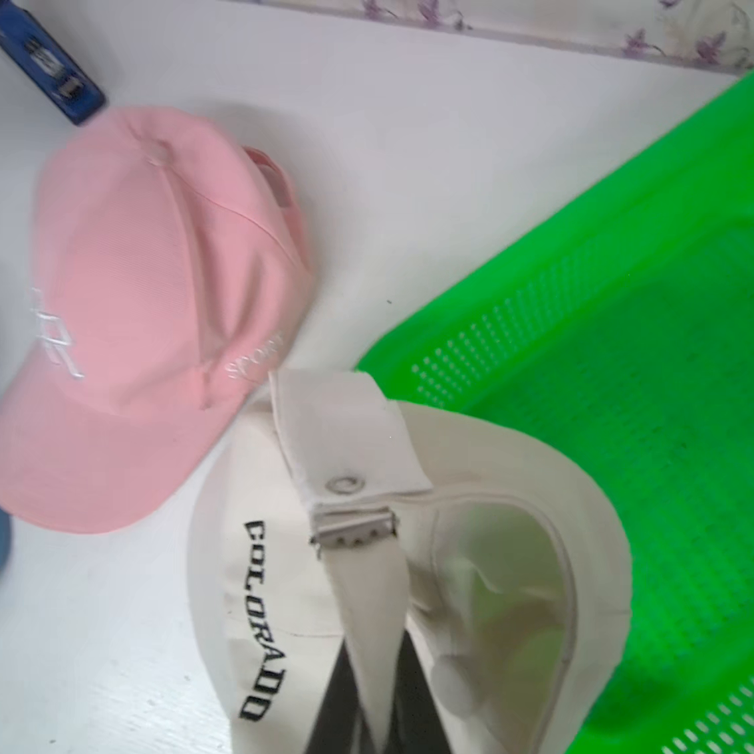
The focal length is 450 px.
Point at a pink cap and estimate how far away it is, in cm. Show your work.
Location: (171, 270)
Edge pixels: (106, 531), (203, 119)
Size in the image = √((203 − 106)² + (531 − 119)²) = 423 px
Actual size ≈ 25.1 cm
Depth = focal length × actual size / size in the image = 450 × 25.1 / 423 = 26.7 cm
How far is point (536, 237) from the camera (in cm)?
22.2
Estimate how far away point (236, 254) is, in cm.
26.1
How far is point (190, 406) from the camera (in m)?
0.296
